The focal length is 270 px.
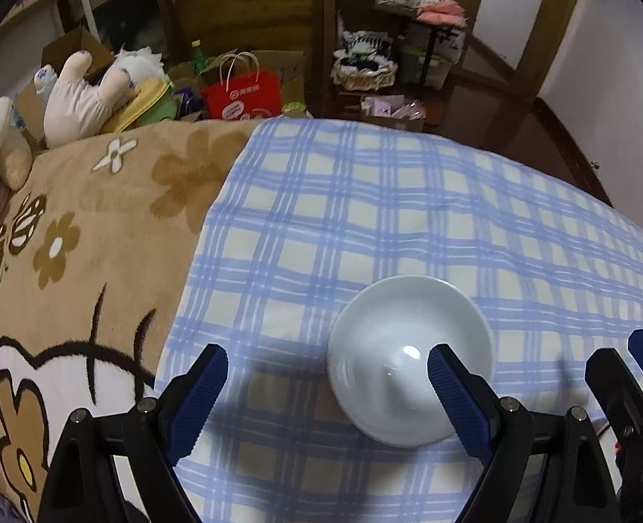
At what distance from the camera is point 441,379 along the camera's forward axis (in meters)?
0.09

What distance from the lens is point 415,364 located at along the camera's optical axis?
195mm

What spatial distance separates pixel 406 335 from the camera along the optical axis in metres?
0.20

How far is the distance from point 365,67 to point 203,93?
2.041 feet

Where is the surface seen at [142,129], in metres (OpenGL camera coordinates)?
(-0.292, 0.216, -0.339)

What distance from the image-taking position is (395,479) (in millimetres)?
150

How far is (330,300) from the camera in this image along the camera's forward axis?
0.701 feet

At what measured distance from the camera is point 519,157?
1038 mm

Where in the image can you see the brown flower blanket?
(87, 231)

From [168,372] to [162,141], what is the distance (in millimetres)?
314

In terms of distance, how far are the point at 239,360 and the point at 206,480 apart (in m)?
0.11

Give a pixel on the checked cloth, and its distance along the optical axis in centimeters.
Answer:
(377,214), 25.7 centimeters

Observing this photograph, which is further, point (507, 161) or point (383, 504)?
point (507, 161)

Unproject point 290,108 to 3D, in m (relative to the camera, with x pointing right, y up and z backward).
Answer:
(-0.107, 0.524, -0.835)

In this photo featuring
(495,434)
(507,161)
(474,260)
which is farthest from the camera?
(507,161)

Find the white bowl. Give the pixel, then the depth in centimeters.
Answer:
[410,361], 19.6 centimeters

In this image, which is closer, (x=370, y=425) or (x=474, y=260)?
(x=370, y=425)

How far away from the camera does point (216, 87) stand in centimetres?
66.6

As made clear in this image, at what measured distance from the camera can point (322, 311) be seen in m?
0.21

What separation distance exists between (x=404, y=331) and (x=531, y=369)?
130mm
